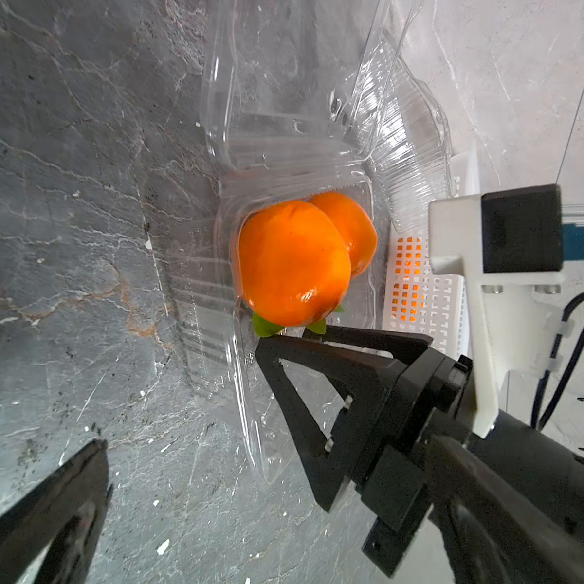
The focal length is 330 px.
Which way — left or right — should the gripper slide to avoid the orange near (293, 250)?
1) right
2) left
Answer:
2)
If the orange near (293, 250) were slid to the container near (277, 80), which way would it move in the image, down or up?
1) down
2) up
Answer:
2)
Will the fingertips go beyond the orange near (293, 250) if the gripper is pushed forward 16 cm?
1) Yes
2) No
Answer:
1)
